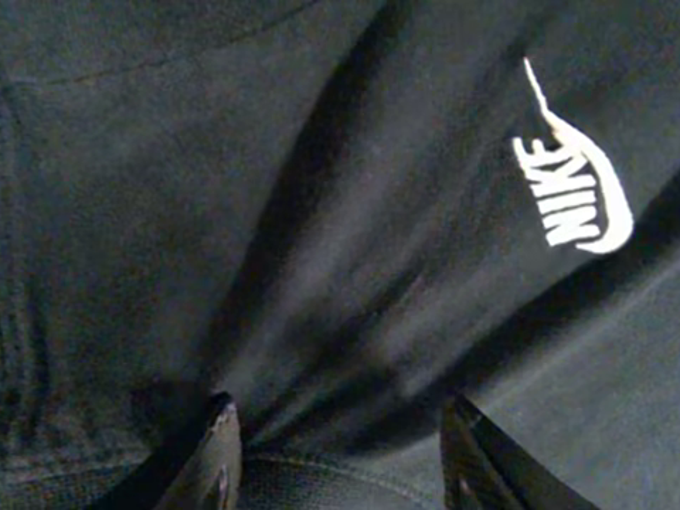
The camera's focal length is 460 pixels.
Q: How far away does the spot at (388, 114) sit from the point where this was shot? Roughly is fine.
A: Somewhere near 10 cm.
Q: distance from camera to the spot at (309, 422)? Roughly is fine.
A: Roughly 11 cm from the viewpoint.
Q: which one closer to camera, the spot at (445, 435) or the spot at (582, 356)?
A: the spot at (445, 435)
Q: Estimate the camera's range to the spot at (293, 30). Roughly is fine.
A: About 10 cm from the camera.
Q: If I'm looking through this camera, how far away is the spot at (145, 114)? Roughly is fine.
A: Roughly 9 cm.
